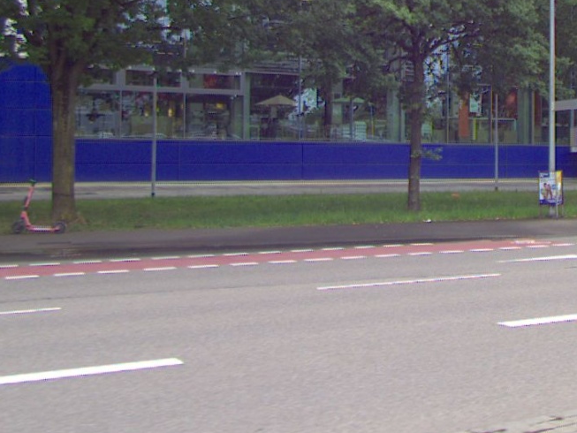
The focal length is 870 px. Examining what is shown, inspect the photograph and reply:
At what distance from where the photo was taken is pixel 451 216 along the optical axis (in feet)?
71.5

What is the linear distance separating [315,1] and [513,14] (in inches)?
242

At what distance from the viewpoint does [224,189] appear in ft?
98.0

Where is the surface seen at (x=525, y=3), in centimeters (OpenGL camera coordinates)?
(682, 588, -2410)

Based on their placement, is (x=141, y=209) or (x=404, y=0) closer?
(x=404, y=0)

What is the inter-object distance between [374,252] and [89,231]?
731 cm

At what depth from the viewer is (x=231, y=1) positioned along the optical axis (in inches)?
779

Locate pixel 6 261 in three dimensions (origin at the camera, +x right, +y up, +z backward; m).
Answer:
(-4.56, -0.67, -14.97)

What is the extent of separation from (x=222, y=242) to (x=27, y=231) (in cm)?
443

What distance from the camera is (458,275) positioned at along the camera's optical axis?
11.5 m

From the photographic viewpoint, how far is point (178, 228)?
1980cm

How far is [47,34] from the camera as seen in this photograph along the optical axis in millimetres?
21463

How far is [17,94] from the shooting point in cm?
3496

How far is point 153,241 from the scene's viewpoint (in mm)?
18156

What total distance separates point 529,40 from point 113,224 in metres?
12.3

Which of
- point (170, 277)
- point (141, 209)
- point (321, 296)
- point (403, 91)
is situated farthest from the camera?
point (403, 91)

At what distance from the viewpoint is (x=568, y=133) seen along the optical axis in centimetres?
4569

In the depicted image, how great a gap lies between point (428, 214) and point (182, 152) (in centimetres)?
1723

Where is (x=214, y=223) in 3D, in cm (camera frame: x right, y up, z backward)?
(-171, -14, -2096)

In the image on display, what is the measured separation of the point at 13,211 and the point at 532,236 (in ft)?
44.6

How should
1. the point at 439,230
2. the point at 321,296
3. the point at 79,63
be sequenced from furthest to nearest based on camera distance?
1. the point at 79,63
2. the point at 439,230
3. the point at 321,296

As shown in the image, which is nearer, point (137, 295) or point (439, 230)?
point (137, 295)

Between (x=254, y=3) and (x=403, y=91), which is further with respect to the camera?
(x=403, y=91)
